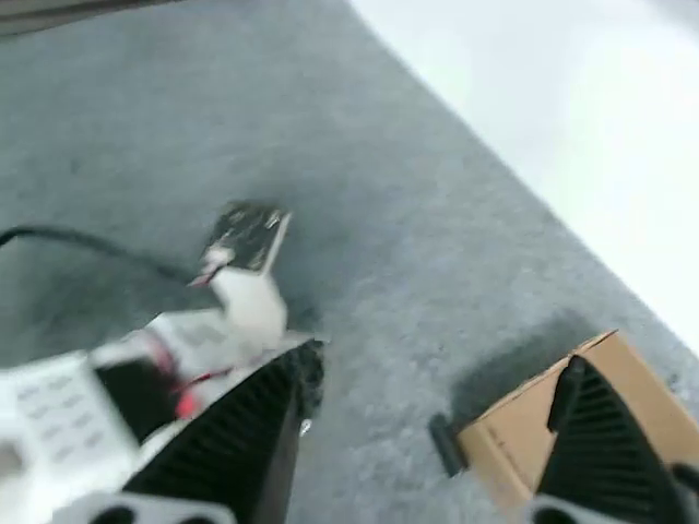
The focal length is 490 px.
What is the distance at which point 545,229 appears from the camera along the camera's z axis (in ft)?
1.654

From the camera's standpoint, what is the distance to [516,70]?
0.489 metres

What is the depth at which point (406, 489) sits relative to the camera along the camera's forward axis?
1.155 feet

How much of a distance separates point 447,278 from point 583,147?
0.182 meters

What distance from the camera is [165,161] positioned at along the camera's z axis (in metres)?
0.466

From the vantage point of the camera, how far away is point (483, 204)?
50.6 cm

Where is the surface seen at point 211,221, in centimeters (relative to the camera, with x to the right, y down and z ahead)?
(-13.5, -3.7, 43.9)

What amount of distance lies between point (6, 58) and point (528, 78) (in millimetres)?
528

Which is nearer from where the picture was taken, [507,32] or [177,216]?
[177,216]

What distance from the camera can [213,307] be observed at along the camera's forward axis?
39.7 cm

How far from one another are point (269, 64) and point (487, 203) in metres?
0.292

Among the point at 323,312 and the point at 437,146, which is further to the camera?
the point at 437,146

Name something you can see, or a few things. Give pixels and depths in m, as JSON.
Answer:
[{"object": "box", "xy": [525, 429], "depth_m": 0.388}, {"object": "sleeve", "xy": [447, 441], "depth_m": 0.361}]

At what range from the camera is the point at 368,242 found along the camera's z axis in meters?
0.457

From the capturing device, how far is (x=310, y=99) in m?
0.543

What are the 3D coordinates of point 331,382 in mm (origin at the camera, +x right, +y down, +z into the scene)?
(-24, 93, 382)

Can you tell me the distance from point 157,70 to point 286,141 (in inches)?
6.43

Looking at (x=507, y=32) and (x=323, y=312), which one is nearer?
(x=323, y=312)
